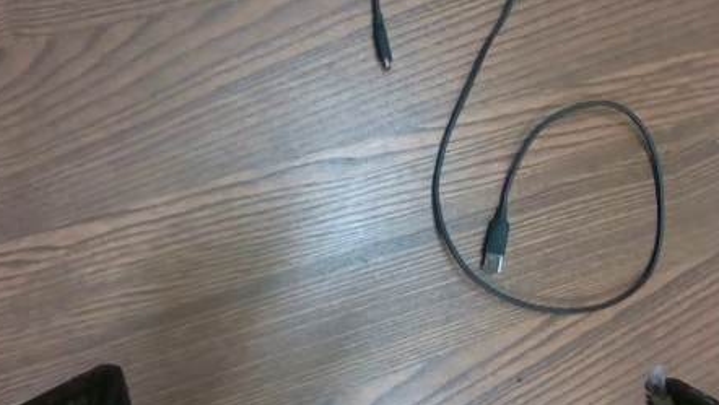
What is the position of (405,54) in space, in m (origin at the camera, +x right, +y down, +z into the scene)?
(0.035, -0.109, 0.390)

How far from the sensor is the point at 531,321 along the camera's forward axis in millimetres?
385

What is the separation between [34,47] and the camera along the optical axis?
0.357m

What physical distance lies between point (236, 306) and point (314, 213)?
81mm

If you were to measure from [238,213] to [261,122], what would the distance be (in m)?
0.065

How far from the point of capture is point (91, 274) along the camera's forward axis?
0.349 m

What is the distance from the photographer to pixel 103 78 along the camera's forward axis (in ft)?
1.184

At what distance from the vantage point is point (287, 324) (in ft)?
1.189

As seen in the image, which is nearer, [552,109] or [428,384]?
[428,384]

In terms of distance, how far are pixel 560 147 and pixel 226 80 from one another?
0.823ft

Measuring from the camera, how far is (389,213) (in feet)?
1.240

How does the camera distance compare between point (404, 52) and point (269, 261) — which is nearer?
point (269, 261)

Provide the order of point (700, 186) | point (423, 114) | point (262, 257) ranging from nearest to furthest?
point (262, 257), point (423, 114), point (700, 186)

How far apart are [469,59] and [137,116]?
0.238 meters

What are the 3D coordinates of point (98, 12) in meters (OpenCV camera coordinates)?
(-0.173, -0.126, 0.364)

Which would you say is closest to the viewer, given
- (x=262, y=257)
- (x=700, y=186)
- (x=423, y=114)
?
(x=262, y=257)

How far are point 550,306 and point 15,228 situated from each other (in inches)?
14.39

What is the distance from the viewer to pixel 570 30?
41.0 centimetres

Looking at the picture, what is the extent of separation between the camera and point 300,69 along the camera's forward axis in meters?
0.379

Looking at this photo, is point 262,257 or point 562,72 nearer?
point 262,257

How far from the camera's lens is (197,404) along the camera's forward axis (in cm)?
35.1

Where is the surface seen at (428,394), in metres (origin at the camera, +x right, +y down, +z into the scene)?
(0.049, 0.137, 0.371)
